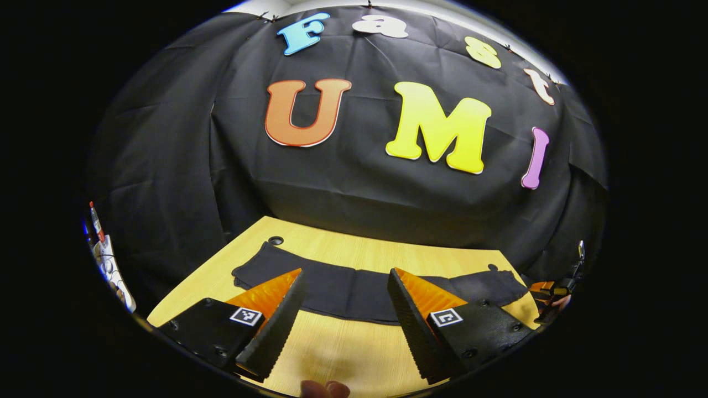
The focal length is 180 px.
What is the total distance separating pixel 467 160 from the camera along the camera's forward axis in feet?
1.59

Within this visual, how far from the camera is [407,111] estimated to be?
459mm

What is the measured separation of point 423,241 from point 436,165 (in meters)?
0.34

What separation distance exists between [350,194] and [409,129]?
0.30 metres

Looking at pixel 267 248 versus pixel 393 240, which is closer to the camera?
pixel 267 248

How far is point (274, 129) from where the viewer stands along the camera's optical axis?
1.776ft

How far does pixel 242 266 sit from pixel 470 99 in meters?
0.91

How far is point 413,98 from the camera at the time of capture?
0.44 metres

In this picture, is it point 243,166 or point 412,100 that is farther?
point 243,166

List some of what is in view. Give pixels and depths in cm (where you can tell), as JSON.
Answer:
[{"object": "jeans", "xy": [354, 290], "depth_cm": 39.5}, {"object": "tabletop", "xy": [354, 354]}]

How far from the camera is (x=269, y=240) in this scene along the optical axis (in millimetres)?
540

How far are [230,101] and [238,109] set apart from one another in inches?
2.48

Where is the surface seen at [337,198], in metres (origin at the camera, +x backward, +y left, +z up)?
(-0.601, 0.053, 0.014)

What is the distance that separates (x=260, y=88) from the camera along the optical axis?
48.8 centimetres

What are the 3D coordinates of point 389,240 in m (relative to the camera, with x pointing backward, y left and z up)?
(-0.673, -0.144, -0.170)

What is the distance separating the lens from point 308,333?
246 millimetres

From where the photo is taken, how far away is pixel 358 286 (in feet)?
1.35

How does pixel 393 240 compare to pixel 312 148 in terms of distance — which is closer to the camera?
pixel 312 148
